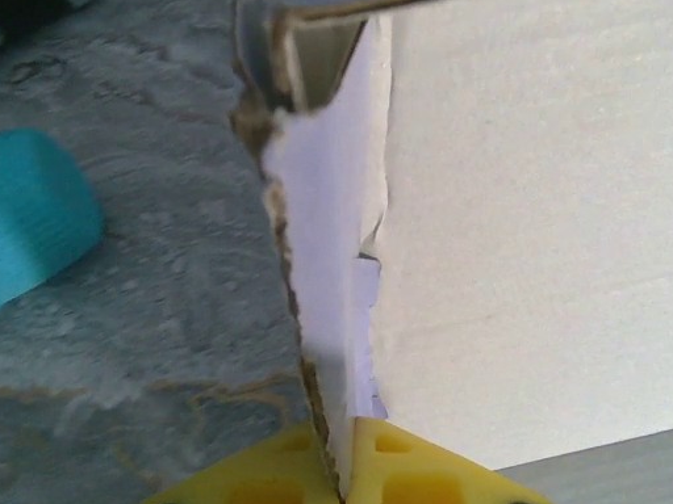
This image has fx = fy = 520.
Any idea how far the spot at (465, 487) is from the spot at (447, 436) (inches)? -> 3.1 in
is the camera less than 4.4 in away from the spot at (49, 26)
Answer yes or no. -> No
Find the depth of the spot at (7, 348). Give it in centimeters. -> 15.5 cm
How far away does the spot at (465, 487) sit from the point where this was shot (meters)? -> 0.066 m
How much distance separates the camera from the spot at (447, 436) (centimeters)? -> 14.1 cm
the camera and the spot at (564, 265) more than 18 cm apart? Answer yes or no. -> No
